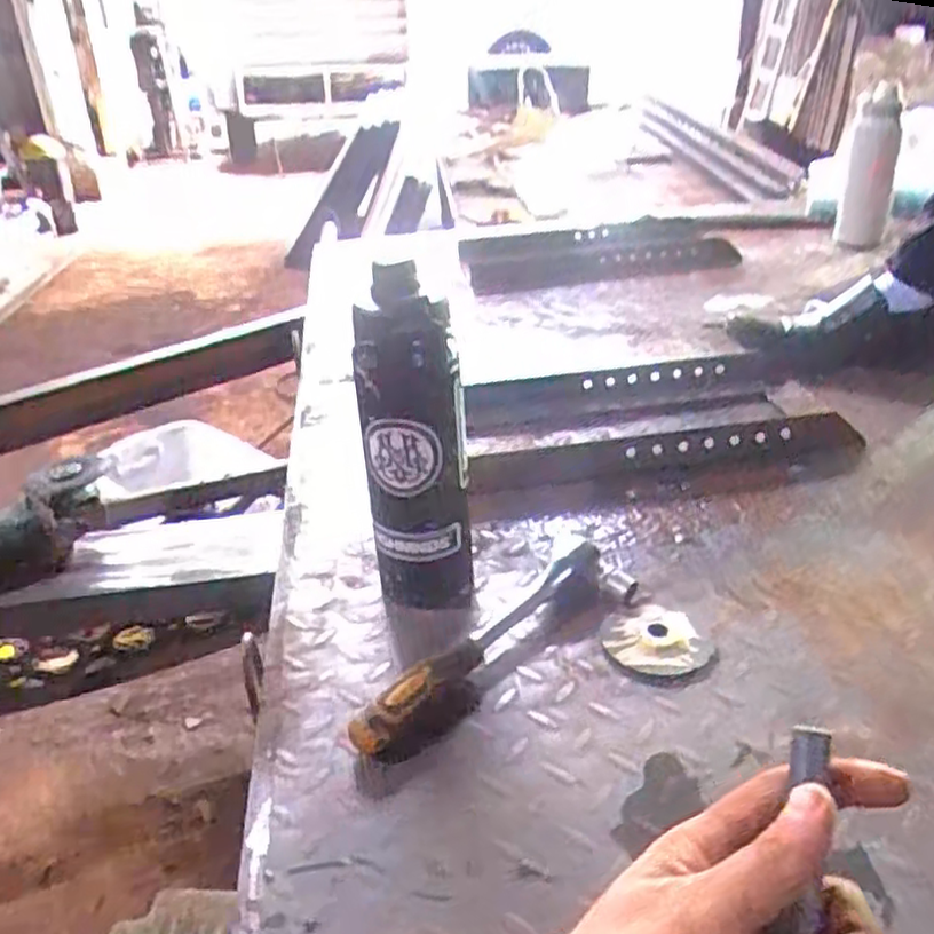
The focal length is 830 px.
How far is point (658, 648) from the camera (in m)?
0.590
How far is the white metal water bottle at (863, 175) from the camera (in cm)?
146.2
